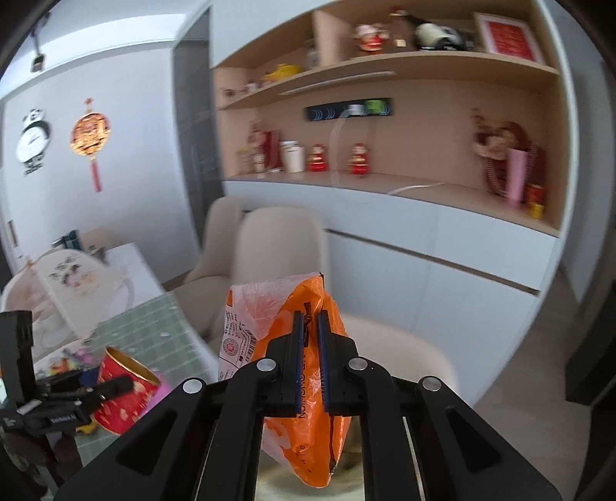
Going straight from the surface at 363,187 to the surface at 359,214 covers 9.8 centimetres.
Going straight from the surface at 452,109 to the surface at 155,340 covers 121.6 centimetres.
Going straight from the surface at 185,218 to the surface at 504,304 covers 242.5 centimetres.
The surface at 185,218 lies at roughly 207.0 centimetres from the camera.
